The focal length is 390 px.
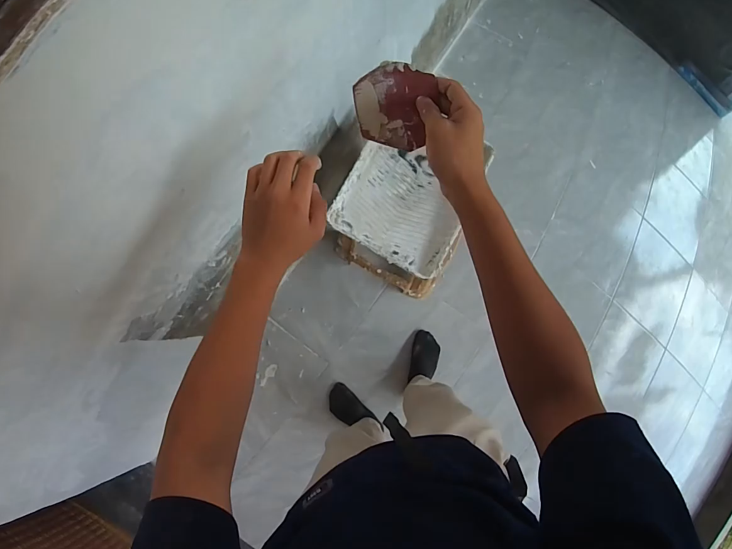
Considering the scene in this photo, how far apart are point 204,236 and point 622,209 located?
1.627m

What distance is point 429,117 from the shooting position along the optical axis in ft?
1.167

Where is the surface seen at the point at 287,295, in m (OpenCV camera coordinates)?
(-0.280, 0.076, 1.365)

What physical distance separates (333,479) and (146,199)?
474 mm

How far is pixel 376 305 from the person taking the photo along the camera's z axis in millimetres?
1344

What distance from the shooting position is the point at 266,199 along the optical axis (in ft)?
1.280

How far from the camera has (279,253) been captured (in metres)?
0.393

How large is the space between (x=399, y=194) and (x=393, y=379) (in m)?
0.670

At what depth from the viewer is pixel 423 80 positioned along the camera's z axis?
368mm

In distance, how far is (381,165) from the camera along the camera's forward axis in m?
0.910

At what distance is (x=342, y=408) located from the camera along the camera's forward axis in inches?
49.99

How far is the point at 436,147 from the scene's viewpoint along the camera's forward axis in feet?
1.127

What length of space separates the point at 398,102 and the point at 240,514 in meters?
1.409

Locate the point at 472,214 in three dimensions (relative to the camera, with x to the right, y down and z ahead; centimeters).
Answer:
(10.0, -5.3, 34.7)

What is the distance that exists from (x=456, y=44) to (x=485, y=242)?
151.7cm

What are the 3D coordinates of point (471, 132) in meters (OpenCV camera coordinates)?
(0.106, -0.133, 0.345)

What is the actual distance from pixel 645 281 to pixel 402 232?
1.250m

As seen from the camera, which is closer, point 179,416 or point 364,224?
point 179,416

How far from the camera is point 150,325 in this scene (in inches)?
27.79
